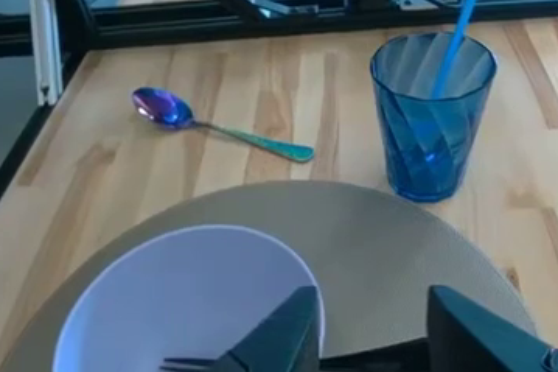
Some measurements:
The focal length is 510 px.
which closer to hand, the cup at (429, 123) or the utensil at (372, 364):
The utensil.
